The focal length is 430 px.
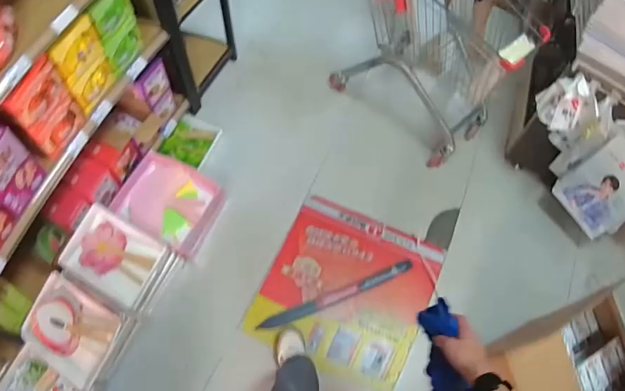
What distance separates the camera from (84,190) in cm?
131.4

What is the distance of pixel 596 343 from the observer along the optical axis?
1068mm

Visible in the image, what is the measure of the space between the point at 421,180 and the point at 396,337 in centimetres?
59.4

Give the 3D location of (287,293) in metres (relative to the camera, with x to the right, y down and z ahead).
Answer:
(-0.082, 0.336, 1.456)

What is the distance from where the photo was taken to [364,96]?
1745 mm

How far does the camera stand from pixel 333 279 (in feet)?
4.84

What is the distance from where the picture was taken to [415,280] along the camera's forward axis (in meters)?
1.48

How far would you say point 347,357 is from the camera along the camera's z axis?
4.482 ft

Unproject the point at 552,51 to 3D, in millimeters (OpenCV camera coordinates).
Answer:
(1107, -640, 1669)

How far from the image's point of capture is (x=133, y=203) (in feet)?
4.67

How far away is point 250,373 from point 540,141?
4.332 feet

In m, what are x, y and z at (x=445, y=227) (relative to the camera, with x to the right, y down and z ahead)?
(0.495, 0.116, 1.553)

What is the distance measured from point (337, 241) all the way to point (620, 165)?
105.1cm

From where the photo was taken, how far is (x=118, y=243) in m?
1.32

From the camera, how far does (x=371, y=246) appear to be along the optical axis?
1.52 metres
